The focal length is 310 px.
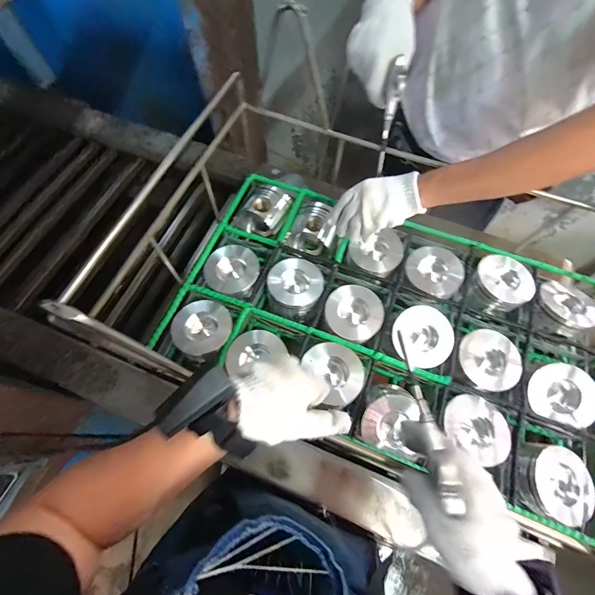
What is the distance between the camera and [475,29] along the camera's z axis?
501mm

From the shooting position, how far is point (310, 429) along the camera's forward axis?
345mm

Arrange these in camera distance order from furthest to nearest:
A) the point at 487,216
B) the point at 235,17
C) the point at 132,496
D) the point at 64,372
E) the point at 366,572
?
the point at 487,216 > the point at 235,17 > the point at 64,372 > the point at 366,572 > the point at 132,496

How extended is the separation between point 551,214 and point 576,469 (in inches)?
38.36

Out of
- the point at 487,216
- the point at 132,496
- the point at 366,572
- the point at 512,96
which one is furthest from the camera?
the point at 487,216

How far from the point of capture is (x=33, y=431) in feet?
1.830

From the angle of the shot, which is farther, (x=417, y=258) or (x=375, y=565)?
(x=417, y=258)

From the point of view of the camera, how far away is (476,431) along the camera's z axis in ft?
1.777

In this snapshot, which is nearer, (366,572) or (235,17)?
(366,572)

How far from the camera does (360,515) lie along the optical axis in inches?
20.82

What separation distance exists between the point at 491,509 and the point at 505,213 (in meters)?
1.196

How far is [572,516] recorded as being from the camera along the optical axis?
48.3cm

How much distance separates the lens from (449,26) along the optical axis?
529mm

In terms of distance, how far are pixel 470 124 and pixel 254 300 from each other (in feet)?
1.745

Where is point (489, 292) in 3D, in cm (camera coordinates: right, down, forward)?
(38.8, -1.1, 63.6)

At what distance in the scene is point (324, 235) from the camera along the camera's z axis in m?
0.679

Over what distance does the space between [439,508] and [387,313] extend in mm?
380

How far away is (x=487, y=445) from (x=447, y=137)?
57.4 centimetres

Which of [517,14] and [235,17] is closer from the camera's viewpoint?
[517,14]

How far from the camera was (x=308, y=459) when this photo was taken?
1.831ft

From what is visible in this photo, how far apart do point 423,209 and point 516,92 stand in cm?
23.3

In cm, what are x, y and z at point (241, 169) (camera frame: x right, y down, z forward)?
(-15.2, -34.9, 85.4)

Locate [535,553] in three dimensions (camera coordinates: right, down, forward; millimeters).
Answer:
(404, 434, 531)
